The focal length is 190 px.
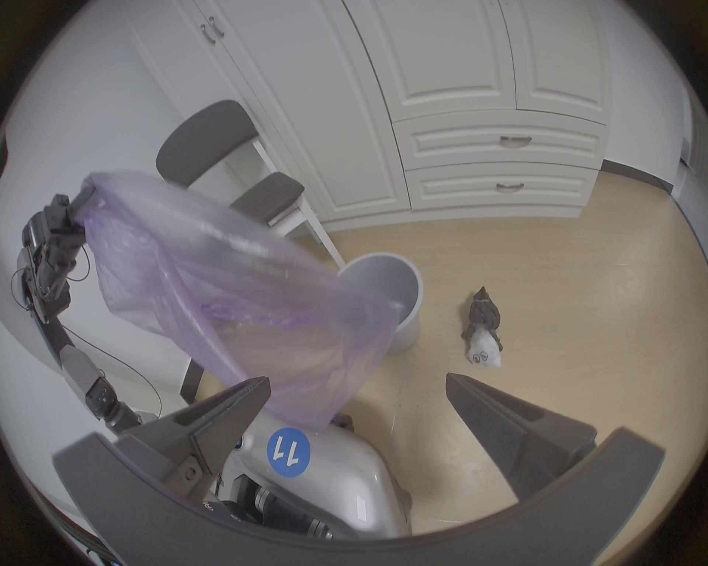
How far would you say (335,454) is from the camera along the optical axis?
26.2cm

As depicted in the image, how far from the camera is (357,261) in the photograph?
0.491m

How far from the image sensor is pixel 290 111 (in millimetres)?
499

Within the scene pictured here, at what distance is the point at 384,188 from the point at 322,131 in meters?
0.321

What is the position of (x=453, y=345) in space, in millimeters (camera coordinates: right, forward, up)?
(290, 508, -181)

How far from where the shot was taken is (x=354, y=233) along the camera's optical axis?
3.120 feet

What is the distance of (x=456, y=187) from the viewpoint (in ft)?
2.056

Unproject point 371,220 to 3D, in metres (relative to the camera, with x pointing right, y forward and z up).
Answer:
(0.085, 0.892, 0.306)

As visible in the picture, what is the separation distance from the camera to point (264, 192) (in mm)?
518

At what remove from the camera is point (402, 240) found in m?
0.804

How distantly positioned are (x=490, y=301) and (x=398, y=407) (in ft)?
1.277

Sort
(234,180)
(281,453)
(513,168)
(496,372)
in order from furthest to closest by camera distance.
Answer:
(234,180)
(513,168)
(496,372)
(281,453)

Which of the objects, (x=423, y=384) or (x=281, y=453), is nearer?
(x=281, y=453)

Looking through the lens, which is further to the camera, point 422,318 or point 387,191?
point 387,191

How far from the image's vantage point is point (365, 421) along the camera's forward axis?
47.7cm

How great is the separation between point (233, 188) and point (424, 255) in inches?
39.19

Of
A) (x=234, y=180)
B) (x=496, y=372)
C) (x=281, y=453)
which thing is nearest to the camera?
(x=281, y=453)

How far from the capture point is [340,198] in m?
0.806

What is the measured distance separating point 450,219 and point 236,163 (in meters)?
1.004

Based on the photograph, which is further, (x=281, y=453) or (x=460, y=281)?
(x=460, y=281)

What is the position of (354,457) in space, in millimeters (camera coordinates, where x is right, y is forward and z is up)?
(0, 257, -298)

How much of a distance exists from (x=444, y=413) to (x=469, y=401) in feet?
1.613

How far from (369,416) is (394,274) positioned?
41.1cm
